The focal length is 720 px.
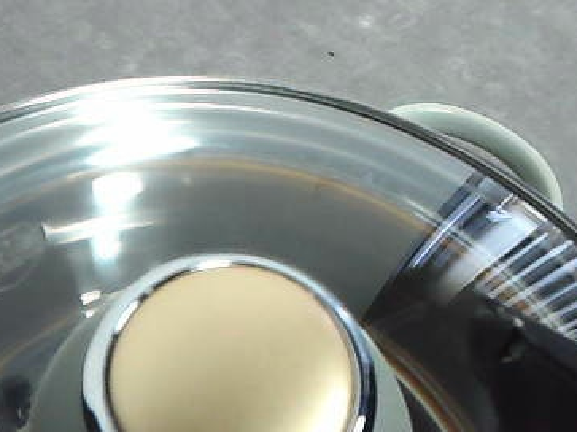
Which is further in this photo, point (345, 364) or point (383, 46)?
point (383, 46)

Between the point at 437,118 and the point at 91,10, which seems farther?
the point at 91,10

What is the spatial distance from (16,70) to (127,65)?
0.06m

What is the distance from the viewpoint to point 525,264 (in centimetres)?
21.5

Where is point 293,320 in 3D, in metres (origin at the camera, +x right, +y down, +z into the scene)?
(0.001, 0.017, 0.123)

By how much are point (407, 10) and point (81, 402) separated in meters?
0.41

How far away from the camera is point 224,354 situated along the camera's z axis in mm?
118

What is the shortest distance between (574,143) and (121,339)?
36.0 cm

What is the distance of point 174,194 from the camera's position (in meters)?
0.22

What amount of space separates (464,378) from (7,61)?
309mm

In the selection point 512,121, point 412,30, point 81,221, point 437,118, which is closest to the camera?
point 81,221

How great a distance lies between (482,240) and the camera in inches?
8.70

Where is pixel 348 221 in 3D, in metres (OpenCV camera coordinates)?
(0.019, 0.002, 0.228)

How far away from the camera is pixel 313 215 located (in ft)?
0.74

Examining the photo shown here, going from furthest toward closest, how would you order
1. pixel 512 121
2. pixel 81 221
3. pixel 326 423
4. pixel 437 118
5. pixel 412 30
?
pixel 412 30 → pixel 512 121 → pixel 437 118 → pixel 81 221 → pixel 326 423

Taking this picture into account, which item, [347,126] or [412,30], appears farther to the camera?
[412,30]

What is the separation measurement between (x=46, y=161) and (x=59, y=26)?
252 millimetres

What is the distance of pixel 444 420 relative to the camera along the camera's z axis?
0.804 feet

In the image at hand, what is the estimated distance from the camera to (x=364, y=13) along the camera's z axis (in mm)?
464

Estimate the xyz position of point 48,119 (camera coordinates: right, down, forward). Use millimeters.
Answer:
(-71, -29, 208)

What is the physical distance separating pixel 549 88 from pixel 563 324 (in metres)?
0.27

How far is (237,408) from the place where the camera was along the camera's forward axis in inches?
4.45

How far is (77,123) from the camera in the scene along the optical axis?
21.0 centimetres
